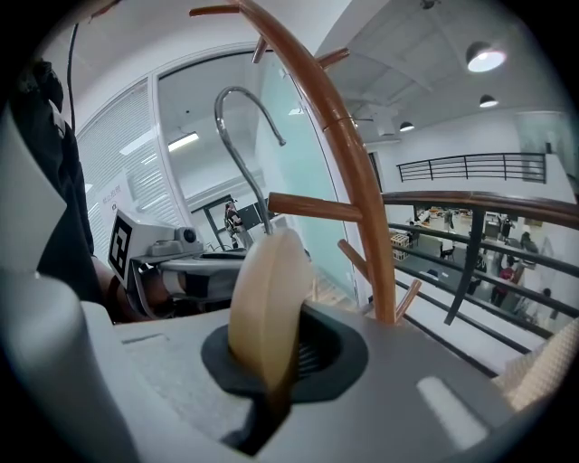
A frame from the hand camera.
Based on this photo, what's the distance between the surface at (348, 302) and the surface at (354, 170)?
Options: 5.0 ft | 7.3 ft
5.0 ft
Estimate the depth separation of the surface at (348, 302) relative to the surface at (315, 167).
Options: 0.6 ft | 0.9 ft
0.9 ft
Is the surface at (299, 184) less than 6.6 ft from the camera?
Options: Yes | No
Yes
Distance from the surface at (315, 206) to the surface at (315, 167)?
Options: 3.3 ft | 11.3 ft | 5.0 ft | 7.5 ft
3.3 ft
Camera distance of the surface at (315, 206)?
Options: 0.2 ft | 0.4 ft
0.4 ft
The surface at (223, 155) and the surface at (397, 152): distance?
Options: 6.0 ft | 24.6 ft | 50.1 ft | 12.1 ft
24.6 ft
Which is farther away in this picture, the surface at (397, 152) or the surface at (223, 155)?
Options: the surface at (223, 155) | the surface at (397, 152)
the surface at (397, 152)
Determine whether the surface at (354, 170) is positioned at a distance of less than 0.9 ft from the camera.
Options: Yes | No
Yes
